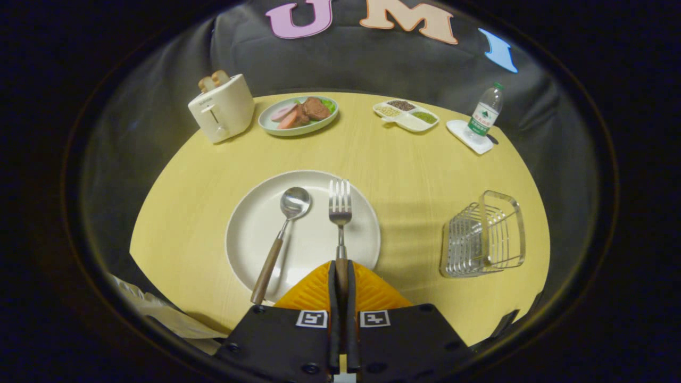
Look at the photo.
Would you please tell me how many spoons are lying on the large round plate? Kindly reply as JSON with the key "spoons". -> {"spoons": 1}
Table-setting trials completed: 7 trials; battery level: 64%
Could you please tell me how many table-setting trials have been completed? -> 7 trials have been completed.
Can you tell me whether the white plate at (250, 234) or the fork at (340, 213) is closer to the camera? Return JSON. -> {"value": "fork"}
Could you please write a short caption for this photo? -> A gripper reaches over a wooden table set with a plate, cutlery and food.
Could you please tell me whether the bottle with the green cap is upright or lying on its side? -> The bottle is standing upright.
